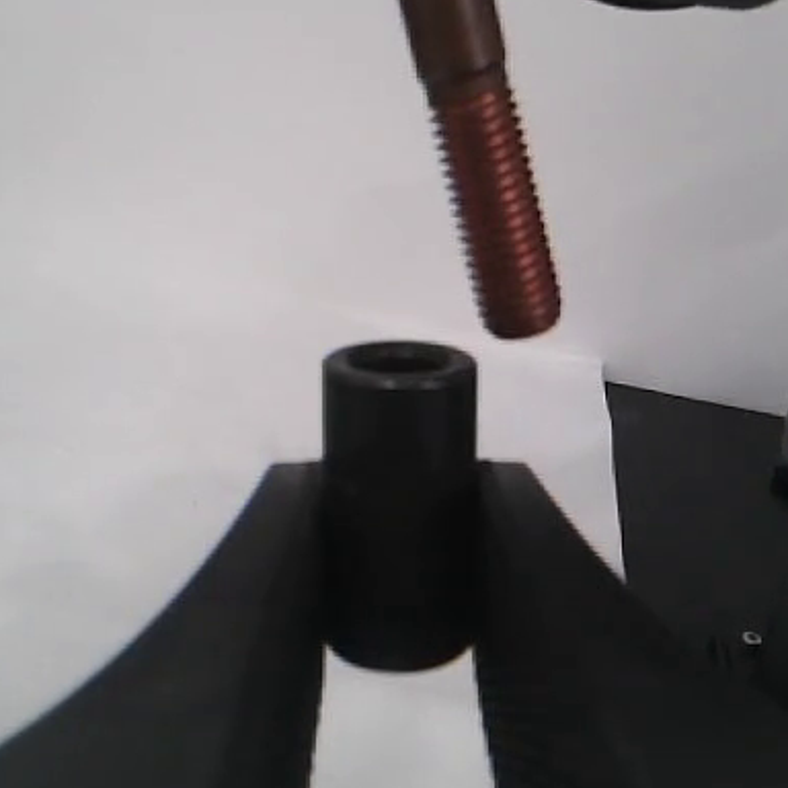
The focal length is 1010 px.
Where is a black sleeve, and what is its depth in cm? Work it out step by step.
Pixel: (397, 423)
Endpoints: (400, 341), (400, 670)
Size in the image = 670 - 341 = 329 px
True size ≈ 3.6 cm
Depth = focal length × true size / size in the image = 1010 × 3.6 / 329 = 11.1 cm
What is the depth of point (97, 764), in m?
0.063
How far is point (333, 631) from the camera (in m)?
0.110
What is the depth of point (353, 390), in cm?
10.7
